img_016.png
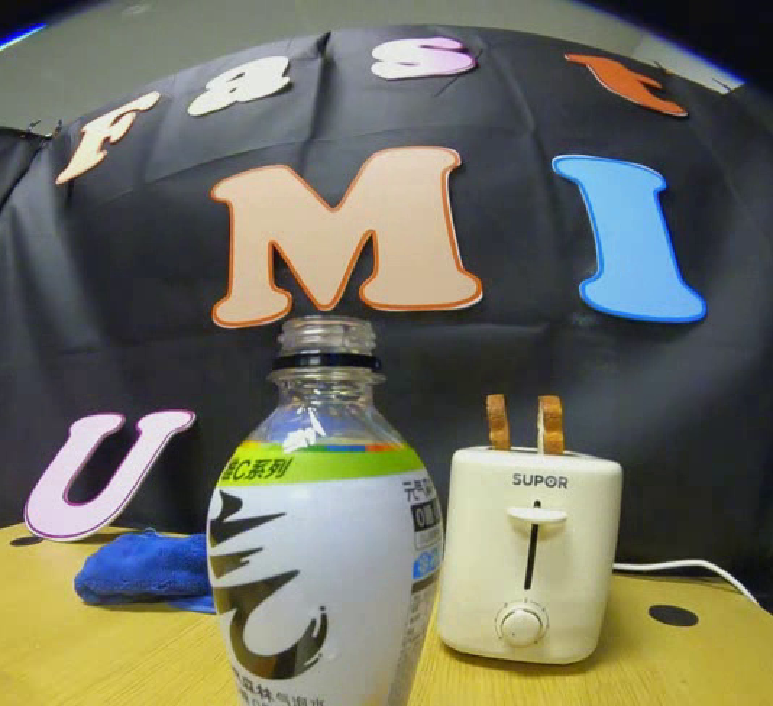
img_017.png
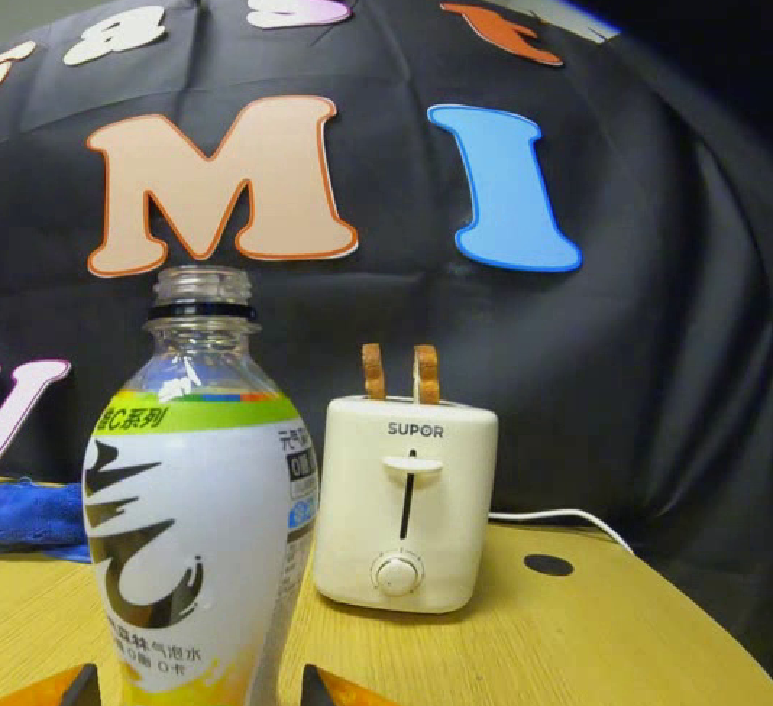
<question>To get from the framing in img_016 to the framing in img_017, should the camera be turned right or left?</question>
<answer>right</answer>
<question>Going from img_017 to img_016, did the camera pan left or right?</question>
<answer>left</answer>
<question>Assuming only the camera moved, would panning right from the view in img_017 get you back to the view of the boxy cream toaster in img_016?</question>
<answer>no</answer>
